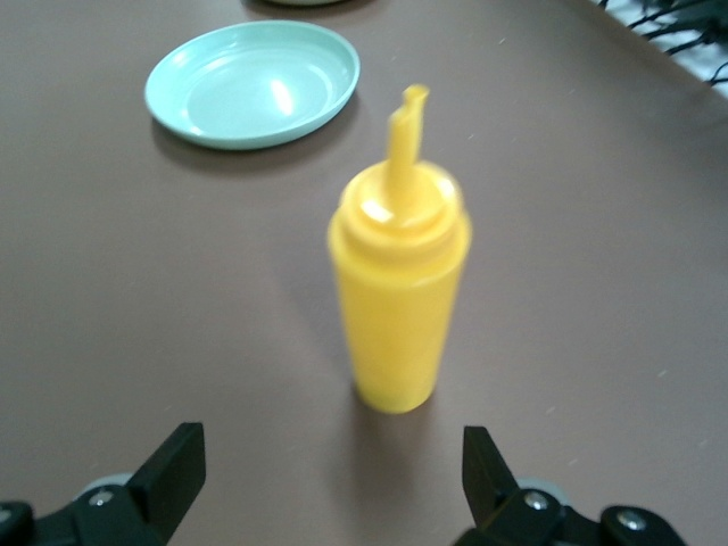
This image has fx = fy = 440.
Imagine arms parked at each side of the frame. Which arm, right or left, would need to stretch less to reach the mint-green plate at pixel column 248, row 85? left
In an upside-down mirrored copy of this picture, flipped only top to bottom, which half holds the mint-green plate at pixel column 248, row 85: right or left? left
